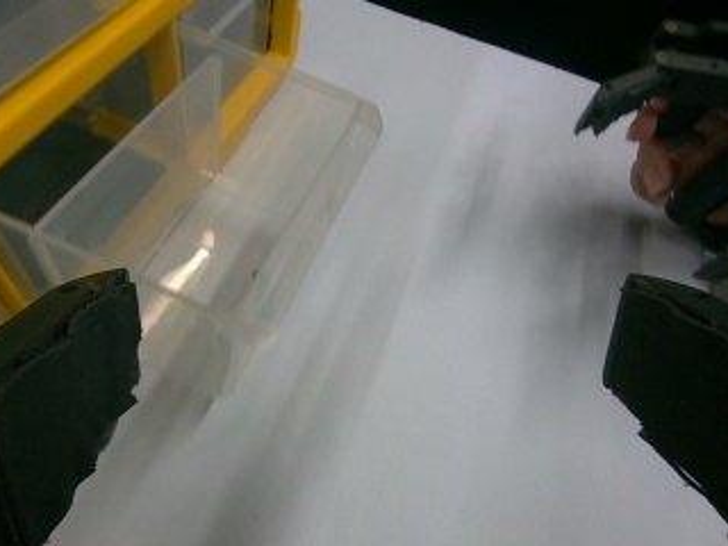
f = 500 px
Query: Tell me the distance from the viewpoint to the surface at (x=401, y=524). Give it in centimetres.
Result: roughly 21.7 centimetres
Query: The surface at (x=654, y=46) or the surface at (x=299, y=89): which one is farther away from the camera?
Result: the surface at (x=654, y=46)
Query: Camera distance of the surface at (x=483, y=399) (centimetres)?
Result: roughly 26.0 centimetres
